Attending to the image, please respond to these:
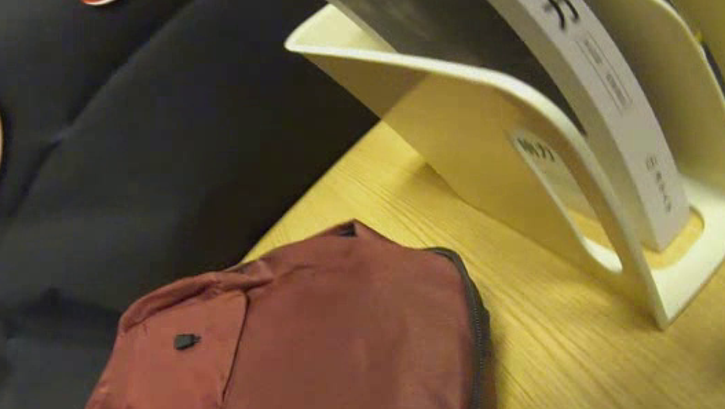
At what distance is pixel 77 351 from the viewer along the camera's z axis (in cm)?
53.7

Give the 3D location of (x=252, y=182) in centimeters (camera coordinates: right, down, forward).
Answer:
(-14.4, -3.7, 57.9)

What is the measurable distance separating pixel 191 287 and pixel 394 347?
21.3 cm

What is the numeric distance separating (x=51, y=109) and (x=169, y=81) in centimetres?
14.5

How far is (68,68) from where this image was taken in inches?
16.07

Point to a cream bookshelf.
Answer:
(709, 248)

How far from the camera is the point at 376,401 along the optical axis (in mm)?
193

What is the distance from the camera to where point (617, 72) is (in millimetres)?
158

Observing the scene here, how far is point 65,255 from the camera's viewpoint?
19.35 inches

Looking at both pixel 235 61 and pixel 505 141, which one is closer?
pixel 505 141

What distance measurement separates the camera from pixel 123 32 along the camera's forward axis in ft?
1.370

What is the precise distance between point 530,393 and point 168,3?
538 mm

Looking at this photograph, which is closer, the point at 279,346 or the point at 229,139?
the point at 279,346

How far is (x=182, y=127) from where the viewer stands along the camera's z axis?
0.504 meters

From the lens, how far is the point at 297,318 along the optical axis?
268mm

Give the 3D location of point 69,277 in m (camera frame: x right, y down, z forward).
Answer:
(-0.403, 0.088, 0.506)

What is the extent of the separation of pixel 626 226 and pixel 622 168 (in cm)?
5.6

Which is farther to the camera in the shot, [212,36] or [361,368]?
[212,36]
